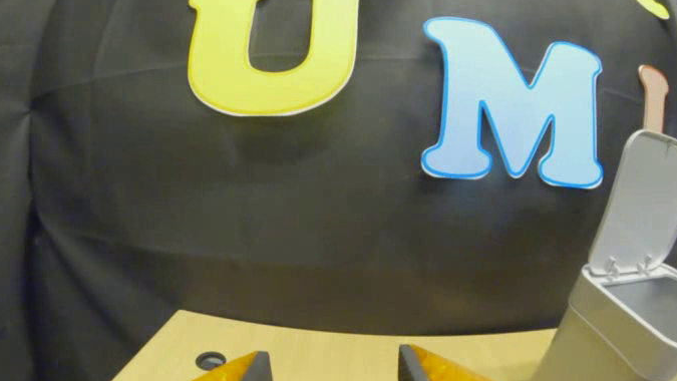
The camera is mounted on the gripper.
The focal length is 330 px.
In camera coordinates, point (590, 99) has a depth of 47.5 cm.
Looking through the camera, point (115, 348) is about 60.2 cm away.
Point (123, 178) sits 53.2 cm from the camera.
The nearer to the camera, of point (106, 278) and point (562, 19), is point (562, 19).
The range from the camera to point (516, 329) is 58.3 cm.
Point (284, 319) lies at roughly 59.4 cm from the camera.
